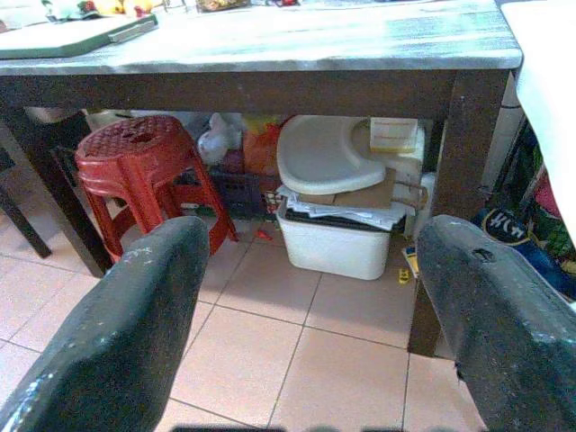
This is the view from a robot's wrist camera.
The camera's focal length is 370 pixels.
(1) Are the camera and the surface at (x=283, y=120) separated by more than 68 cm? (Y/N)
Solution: Y
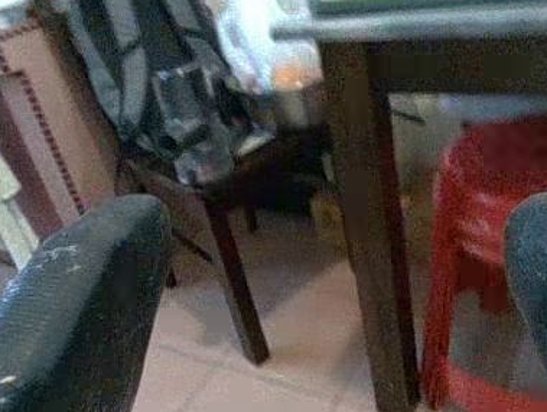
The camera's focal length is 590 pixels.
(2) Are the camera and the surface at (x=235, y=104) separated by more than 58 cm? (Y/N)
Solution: Y
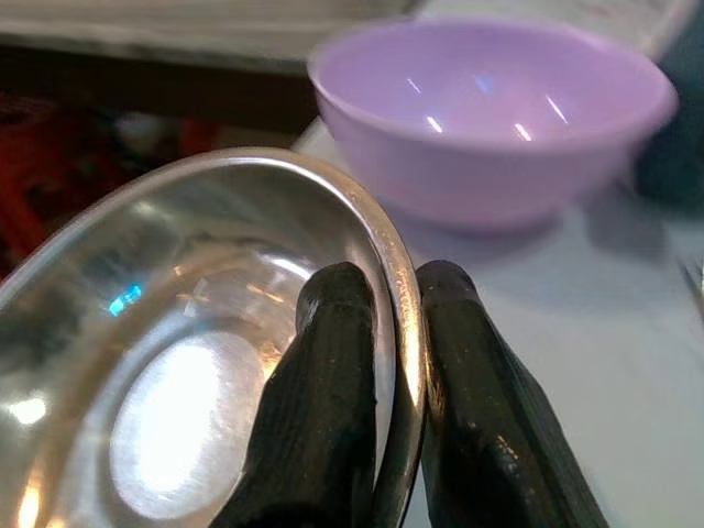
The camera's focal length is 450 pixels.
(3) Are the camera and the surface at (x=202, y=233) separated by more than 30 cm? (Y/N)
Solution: N
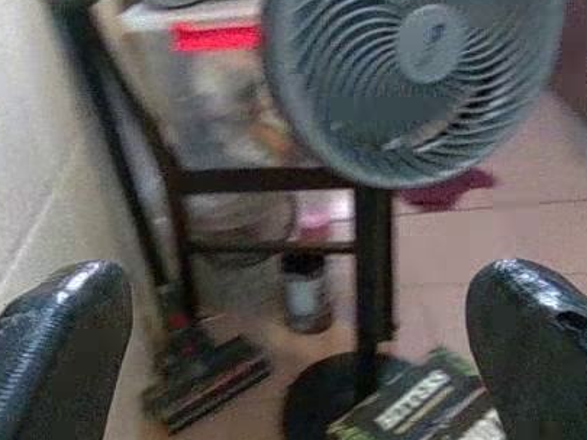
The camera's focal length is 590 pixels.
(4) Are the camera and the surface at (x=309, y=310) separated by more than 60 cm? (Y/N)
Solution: Y
